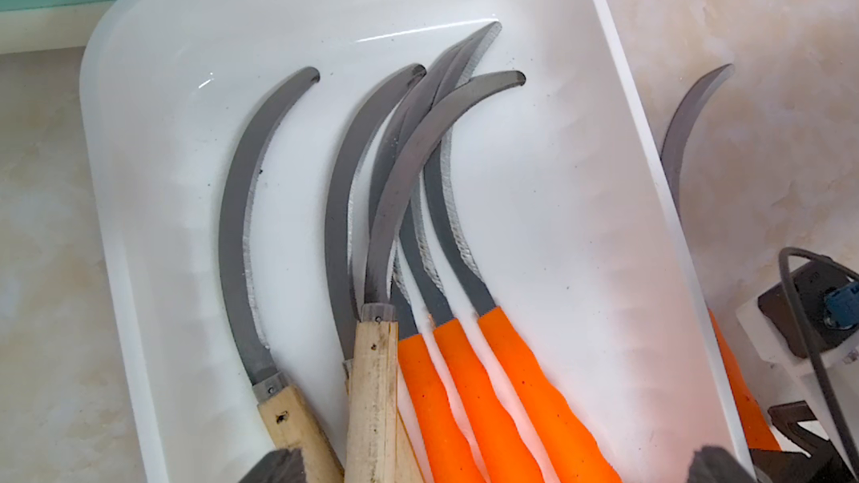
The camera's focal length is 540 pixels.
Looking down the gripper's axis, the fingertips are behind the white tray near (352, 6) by 24 cm.
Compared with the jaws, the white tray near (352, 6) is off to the left.
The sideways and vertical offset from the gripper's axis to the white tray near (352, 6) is 7 cm to the left and 3 cm up.
